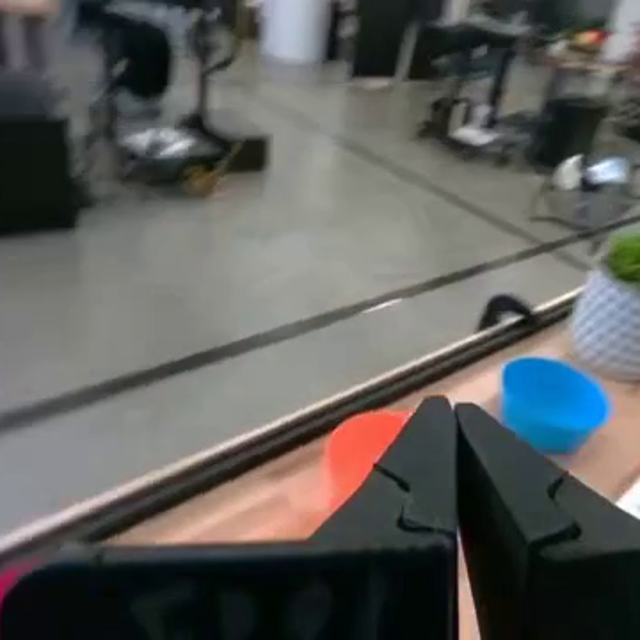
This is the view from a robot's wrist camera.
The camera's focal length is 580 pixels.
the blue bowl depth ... 572 mm
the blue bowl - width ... 103 mm
